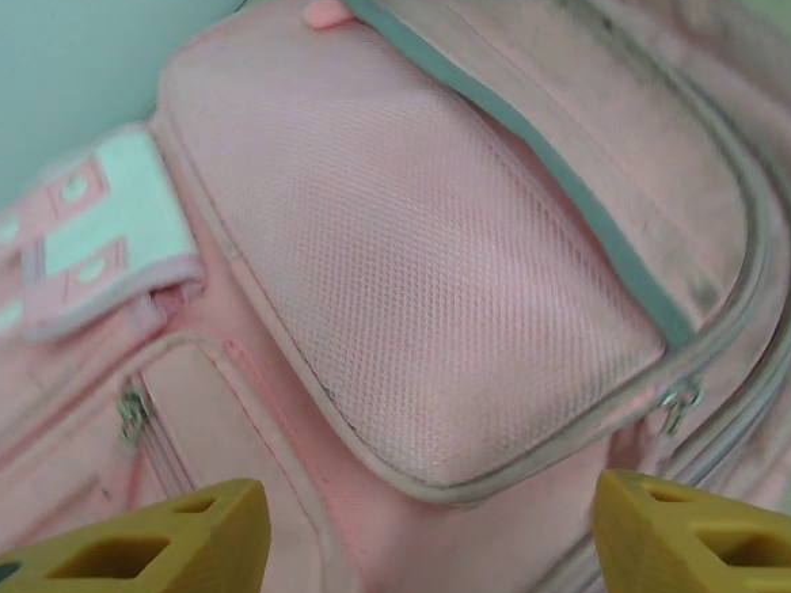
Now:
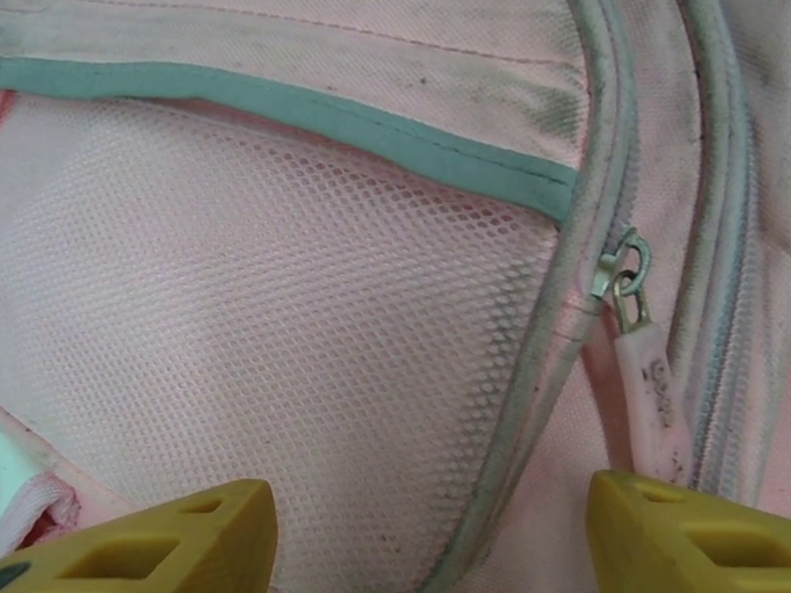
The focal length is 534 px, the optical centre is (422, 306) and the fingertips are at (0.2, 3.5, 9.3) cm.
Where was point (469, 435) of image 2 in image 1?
[541, 422]
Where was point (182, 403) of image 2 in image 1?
[366, 286]
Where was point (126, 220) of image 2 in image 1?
[411, 160]
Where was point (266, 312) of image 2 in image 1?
[466, 276]
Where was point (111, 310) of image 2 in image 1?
[361, 201]
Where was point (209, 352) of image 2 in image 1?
[409, 270]
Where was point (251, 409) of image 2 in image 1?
[412, 320]
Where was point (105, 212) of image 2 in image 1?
[398, 145]
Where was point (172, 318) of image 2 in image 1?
[401, 236]
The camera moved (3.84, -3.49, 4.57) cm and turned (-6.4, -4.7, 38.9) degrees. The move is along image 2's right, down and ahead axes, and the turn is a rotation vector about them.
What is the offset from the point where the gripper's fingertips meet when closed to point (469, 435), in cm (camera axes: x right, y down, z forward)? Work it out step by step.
In image 1: (541, 422)
Lens distortion: small
Without the rotation = (541, 422) rotated by (6.4, 4.7, -38.9) degrees = (612, 251)
Parallax in y = 251 − 435 = -184 px
Pixels from centre = 251 − 306 = -55 px
Depth = (focal length × move down − pixels from centre × move ahead) ÷ parallax = (534 × (-3.49) − (-55) × 4.57) ÷ (-184) = (-1863.66 − (-251.35)) ÷ (-184) = -1612.31 ÷ (-184) = 8.8 cm
Right of the camera = (x − centre x) × depth ÷ focal length = (469 − 422) × 8.8 ÷ 534 = 0.8 cm
Down from the camera = (y − centre y) × depth ÷ focal length = (435 − 306) × 8.8 ÷ 534 = 2.1 cm
From the fingertips = (right, down, depth) − fingertips = (0.8, 2.1, 8.8) − (0.2, 3.5, 9.3) = (0.6, -1.4, -0.5) cm
Between the fingers? maybe
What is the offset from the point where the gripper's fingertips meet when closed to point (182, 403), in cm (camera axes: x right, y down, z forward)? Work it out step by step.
In image 1: (366, 286)
Lens distortion: small
Without the rotation = (366, 286) rotated by (6.4, 4.7, -38.9) degrees = (387, 256)
Parallax in x = 387 − 182 = 205 px
Pixels from centre = 387 − 422 = -35 px
Depth = (focal length × move right − pixels from centre × move ahead) ÷ parallax = (534 × 3.84 − (-35) × 4.57) ÷ 205 = (2050.56 − (-159.95)) ÷ 205 = 2210.51 ÷ 205 = 10.8 cm
Right of the camera = (x − centre x) × depth ÷ focal length = (182 − 422) × 10.8 ÷ 534 = -4.9 cm
Down from the camera = (y − centre y) × depth ÷ focal length = (403 − 306) × 10.8 ÷ 534 = 2.0 cm
From the fingertips = (right, down, depth) − fingertips = (-4.9, 2.0, 10.8) − (0.2, 3.5, 9.3) = (-5.1, -1.5, 1.5) cm
Between the fingers? no
